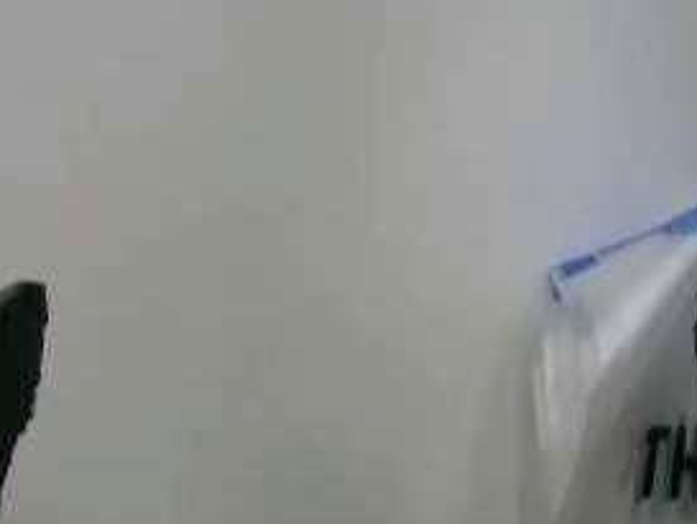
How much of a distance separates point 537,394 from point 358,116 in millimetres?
143

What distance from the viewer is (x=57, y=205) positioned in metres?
0.43

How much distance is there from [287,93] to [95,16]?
4.13 inches

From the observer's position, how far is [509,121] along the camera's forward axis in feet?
1.48

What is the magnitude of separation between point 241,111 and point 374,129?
0.07 meters

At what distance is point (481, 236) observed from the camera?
1.486 ft

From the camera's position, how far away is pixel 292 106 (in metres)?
0.44

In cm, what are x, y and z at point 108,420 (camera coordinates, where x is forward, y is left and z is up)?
(44.0, 13.0, -6.4)

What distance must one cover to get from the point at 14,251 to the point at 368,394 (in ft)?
0.65

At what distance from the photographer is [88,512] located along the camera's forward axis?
440mm

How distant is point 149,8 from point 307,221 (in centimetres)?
11.8

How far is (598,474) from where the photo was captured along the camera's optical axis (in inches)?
16.06

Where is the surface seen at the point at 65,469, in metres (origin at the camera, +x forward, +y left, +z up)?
(0.439, 0.154, -0.084)

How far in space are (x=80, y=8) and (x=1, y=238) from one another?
0.329 feet

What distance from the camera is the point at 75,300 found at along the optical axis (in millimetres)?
436

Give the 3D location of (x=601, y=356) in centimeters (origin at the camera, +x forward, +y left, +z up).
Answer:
(39.7, -11.9, -3.4)

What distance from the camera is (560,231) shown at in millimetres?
456

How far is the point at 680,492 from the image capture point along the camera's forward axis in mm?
434
